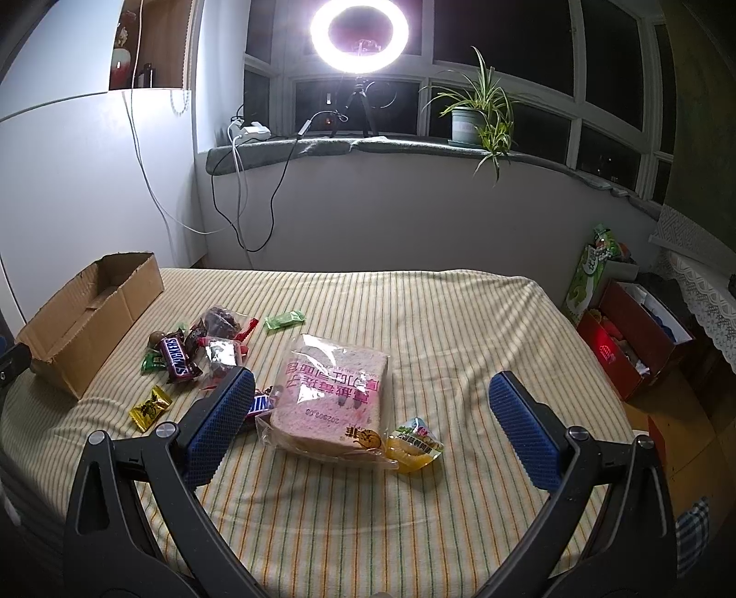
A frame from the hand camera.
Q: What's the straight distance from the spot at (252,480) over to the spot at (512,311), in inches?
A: 14.1 in
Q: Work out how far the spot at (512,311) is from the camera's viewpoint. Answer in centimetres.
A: 35.3 cm
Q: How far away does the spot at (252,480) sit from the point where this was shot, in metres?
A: 0.163 m
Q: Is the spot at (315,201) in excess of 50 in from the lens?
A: no
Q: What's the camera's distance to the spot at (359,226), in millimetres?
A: 730 mm
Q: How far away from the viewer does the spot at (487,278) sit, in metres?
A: 0.417 m
